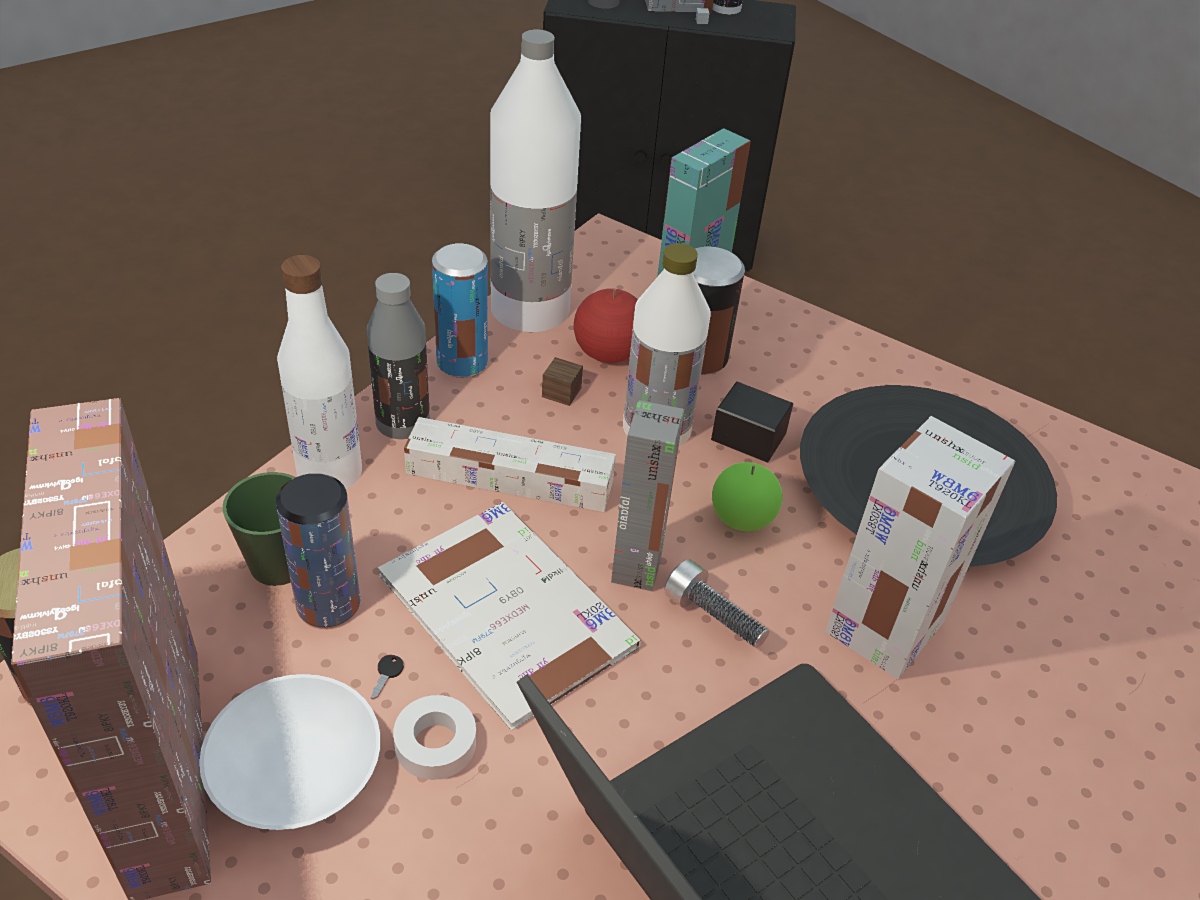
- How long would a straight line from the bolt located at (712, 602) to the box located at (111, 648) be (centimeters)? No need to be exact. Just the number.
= 50
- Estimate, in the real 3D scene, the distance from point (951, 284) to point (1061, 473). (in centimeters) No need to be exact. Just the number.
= 180
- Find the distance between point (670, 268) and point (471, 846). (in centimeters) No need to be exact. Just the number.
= 50
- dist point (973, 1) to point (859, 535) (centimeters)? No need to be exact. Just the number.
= 319
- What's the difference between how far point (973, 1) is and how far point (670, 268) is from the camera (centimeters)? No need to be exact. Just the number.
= 255
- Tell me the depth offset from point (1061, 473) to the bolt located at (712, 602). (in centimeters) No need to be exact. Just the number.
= -18
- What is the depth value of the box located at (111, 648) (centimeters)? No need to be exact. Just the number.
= 59
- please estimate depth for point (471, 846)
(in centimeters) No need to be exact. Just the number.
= 81
